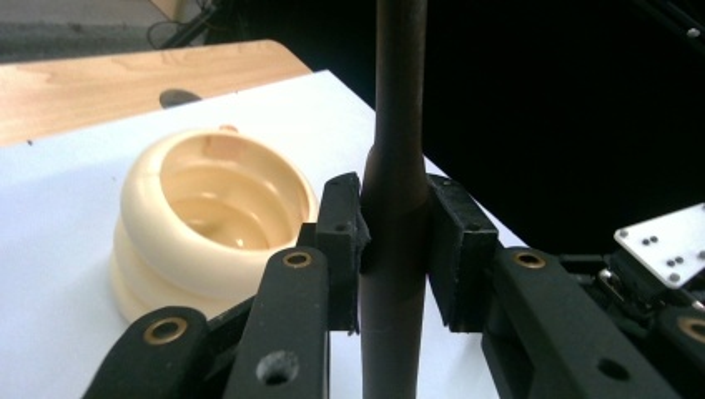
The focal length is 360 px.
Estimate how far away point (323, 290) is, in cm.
6.4
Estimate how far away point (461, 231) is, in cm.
7.6
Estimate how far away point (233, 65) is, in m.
0.474
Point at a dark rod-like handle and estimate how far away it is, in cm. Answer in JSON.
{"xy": [398, 125], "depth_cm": 8.7}
